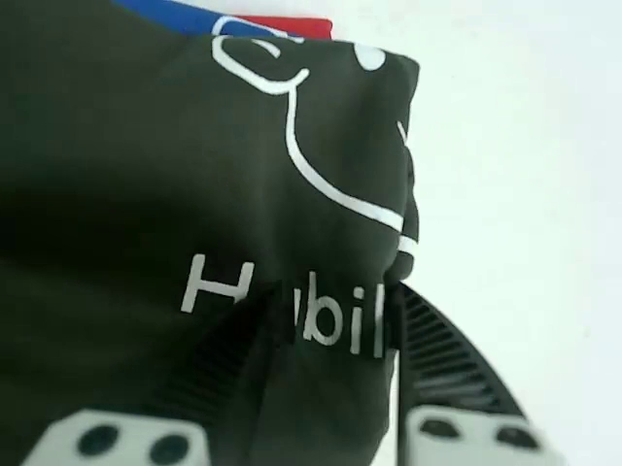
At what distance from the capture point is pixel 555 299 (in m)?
0.21

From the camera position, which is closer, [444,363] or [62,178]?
[444,363]

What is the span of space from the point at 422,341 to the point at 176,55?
103 millimetres

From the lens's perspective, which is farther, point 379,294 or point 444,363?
point 379,294

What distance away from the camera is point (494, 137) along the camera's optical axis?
0.628ft

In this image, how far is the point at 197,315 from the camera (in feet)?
0.43

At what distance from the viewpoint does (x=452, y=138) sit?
0.19m

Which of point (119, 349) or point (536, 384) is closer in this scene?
point (119, 349)

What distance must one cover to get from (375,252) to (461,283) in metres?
0.09

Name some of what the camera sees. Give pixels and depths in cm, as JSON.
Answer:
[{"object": "dark shirt", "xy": [145, 195], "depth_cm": 12.5}]

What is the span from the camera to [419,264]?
19.1cm

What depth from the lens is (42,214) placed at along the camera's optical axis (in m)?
0.12

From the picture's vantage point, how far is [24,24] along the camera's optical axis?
123mm

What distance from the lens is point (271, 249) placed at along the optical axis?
5.09 inches

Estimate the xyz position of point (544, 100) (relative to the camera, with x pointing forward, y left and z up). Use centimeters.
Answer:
(19.5, -9.9, 5.9)

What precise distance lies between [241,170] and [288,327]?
4.7 cm

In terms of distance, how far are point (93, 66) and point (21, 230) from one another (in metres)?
0.05

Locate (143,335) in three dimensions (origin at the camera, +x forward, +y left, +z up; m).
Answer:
(0.127, 0.051, -0.030)
